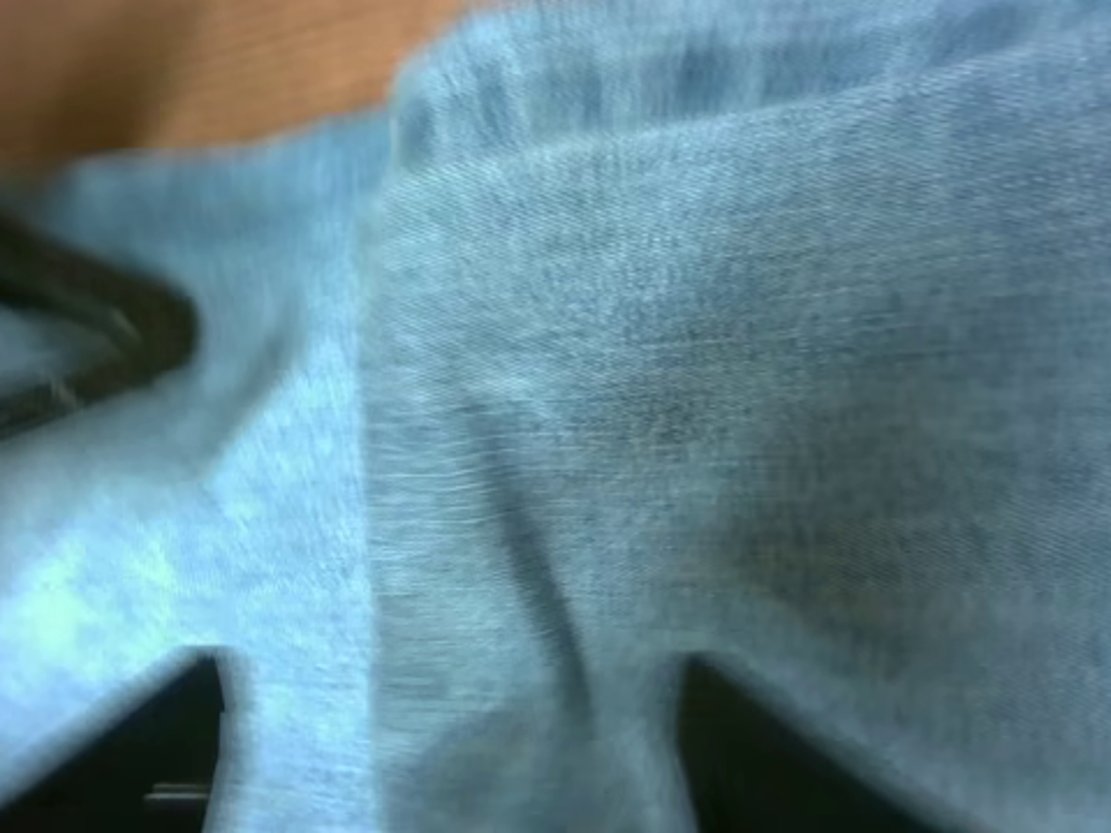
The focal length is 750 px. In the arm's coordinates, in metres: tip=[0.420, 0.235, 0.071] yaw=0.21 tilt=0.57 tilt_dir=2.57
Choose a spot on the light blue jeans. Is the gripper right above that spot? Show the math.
Light blue jeans: at (695, 371)
Going straight down, the gripper lands at: (592, 561)
Error right in the image: about 0.021 m
Error up in the image: about 0.041 m
Image right, in the arm's axes = (cos(yaw), sin(yaw)) = (cos(0.21), sin(0.21)) = (0.978, 0.208)
Image up, in the arm's axes = (-sin(yaw), cos(yaw)) = (-0.208, 0.978)
Move = error right * image right + error up * image up = 0.021 * (0.978, 0.208) + 0.041 * (-0.208, 0.978) = (0.012, 0.044) m
New position = tip + move = (0.420, 0.235) + (0.012, 0.044) = (0.432, 0.279) m
Distance to move = sqrt(0.012^2 + 0.044^2) = 0.046 m
Lined up (within 0.02 m)? 0.046 >= 0.02, so no
